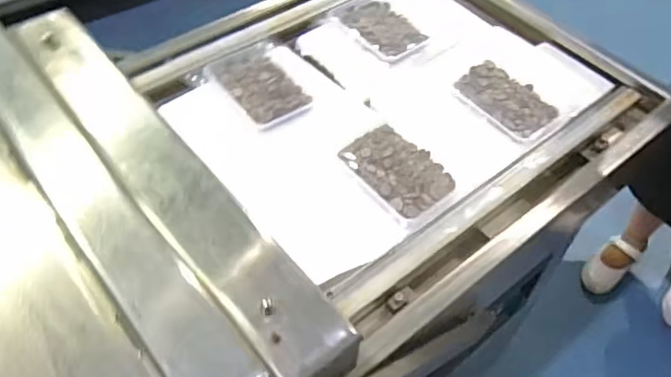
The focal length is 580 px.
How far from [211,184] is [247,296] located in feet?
0.45

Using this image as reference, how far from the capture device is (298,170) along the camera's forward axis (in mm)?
740

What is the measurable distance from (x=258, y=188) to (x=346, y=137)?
0.16 m

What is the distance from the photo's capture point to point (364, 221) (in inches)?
27.50

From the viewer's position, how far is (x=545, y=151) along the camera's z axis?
78.6 centimetres

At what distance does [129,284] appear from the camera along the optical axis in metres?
0.45

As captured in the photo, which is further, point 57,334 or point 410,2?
point 410,2

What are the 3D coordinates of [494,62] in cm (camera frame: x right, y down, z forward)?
(24.6, -19.4, 90.0)

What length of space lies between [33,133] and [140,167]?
0.337ft

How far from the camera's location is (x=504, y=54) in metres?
0.93

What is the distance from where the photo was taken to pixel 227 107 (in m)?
0.81

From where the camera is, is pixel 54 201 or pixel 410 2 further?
pixel 410 2

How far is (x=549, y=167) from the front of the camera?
781mm

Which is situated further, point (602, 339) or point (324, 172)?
point (602, 339)

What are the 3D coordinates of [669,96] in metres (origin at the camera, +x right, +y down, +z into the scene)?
(0.500, -0.138, 0.868)

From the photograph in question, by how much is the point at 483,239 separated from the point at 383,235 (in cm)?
13.2

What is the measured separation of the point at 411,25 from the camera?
0.95 m

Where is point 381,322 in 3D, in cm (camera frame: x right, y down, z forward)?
(5.1, 14.8, 64.3)

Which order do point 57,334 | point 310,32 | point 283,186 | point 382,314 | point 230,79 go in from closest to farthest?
point 57,334 → point 382,314 → point 283,186 → point 230,79 → point 310,32

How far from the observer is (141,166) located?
0.60 m

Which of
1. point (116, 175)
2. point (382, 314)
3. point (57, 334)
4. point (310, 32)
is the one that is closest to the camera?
point (57, 334)

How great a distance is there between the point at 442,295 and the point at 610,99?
1.396ft

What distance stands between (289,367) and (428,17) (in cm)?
68.9
